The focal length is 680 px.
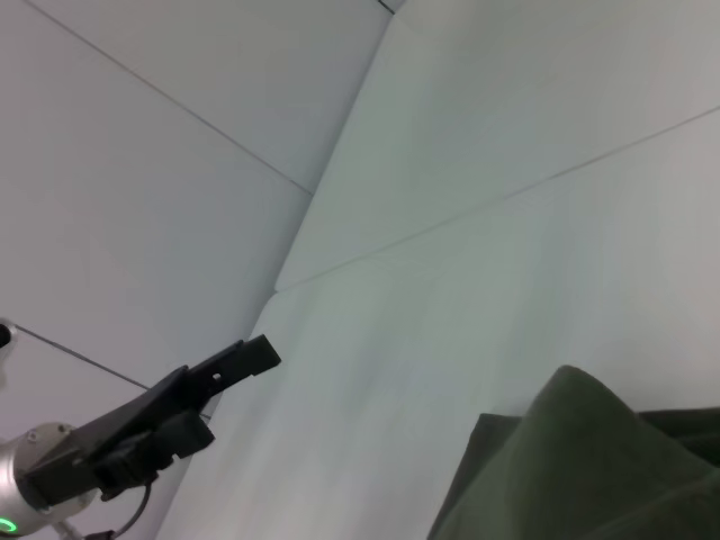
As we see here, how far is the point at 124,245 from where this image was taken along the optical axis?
0.956 metres

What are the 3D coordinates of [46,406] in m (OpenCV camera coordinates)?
(-0.404, 0.169, 0.871)

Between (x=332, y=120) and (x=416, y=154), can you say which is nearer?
(x=416, y=154)

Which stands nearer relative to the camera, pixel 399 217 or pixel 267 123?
pixel 399 217

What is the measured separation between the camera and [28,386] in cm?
86.4

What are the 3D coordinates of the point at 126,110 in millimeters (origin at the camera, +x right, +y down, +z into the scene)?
(-345, -234, 988)

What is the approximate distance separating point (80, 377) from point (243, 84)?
20.14 inches

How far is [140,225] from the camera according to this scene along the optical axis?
3.190ft

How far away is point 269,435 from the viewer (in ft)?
2.498

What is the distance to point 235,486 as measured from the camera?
762 millimetres

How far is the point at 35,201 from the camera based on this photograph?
2.962 feet

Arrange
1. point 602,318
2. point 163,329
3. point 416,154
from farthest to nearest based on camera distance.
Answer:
1. point 163,329
2. point 416,154
3. point 602,318

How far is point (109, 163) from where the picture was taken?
3.160ft

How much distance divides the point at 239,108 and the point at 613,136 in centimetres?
70.2

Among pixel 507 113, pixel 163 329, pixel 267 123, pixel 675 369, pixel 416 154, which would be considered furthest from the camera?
pixel 267 123

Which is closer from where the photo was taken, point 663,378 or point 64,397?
point 663,378

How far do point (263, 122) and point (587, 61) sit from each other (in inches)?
24.13

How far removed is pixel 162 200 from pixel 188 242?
0.070m

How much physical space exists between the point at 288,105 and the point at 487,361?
74.9 cm

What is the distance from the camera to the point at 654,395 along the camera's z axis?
371 millimetres

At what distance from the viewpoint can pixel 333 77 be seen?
1.186 meters

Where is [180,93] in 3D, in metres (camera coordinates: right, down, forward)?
(-0.281, -0.271, 1.037)

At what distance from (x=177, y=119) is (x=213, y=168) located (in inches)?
3.42
